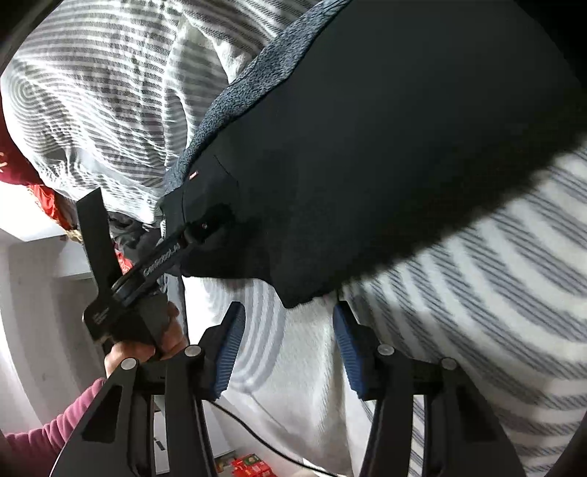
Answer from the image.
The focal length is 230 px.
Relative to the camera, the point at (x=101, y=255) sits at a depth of 5.3 in.
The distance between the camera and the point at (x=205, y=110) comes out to 9.9 in.
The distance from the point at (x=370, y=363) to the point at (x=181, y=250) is 6.0 in.
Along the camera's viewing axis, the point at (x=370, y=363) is 2.8 in out.
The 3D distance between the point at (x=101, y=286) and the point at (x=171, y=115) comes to 9.7 in.
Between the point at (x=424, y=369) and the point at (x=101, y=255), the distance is 8.6 in.
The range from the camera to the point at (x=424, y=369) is 2.6 in.
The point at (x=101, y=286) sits 5.1 in from the camera.
